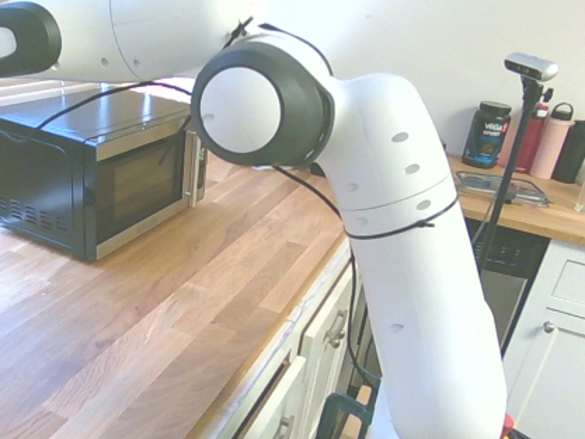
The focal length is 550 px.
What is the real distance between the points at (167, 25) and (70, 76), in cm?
11.2
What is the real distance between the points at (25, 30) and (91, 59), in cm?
6.0
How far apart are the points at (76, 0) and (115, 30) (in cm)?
4.3
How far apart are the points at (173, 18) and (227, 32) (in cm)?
4.9
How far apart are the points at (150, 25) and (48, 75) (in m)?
0.111
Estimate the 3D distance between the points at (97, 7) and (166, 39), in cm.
6.8
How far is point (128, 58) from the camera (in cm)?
51.1
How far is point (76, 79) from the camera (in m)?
0.536
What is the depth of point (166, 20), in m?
0.482
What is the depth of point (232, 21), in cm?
48.5
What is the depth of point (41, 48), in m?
0.487
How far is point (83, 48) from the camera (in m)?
0.502
